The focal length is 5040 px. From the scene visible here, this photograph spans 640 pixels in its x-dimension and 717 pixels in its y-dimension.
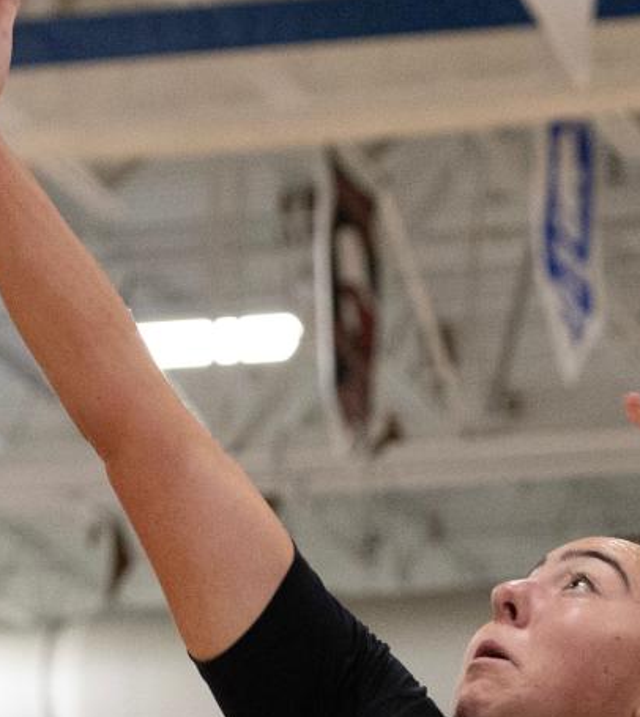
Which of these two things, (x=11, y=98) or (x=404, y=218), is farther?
(x=404, y=218)

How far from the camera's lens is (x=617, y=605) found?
414 cm

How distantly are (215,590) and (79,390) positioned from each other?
0.19 metres

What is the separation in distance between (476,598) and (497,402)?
50.5 inches

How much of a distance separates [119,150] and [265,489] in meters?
6.31

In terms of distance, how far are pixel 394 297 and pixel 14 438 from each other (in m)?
5.21

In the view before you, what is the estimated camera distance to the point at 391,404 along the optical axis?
30.5 meters

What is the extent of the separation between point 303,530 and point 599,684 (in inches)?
1163

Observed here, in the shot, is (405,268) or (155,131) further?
(405,268)

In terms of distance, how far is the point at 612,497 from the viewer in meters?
33.5

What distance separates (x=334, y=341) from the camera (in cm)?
1756

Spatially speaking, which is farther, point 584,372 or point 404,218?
point 584,372

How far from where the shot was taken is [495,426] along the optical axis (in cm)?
2221

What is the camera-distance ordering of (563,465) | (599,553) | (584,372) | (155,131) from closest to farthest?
(599,553)
(155,131)
(563,465)
(584,372)

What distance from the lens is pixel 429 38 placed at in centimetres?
1450

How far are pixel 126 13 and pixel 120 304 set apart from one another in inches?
428

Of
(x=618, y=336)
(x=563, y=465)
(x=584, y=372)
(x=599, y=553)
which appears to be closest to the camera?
(x=599, y=553)

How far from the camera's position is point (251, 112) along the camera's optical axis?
14.6 metres

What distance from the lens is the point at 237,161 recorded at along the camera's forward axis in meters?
21.5

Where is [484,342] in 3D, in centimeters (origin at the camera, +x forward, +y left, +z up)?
(2955, -97, 9)

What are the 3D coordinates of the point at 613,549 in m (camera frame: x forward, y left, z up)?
(4.21, -0.25, -0.16)

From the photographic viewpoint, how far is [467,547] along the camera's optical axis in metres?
35.8

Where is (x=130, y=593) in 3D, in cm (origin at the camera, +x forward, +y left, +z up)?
(3581, 135, -167)
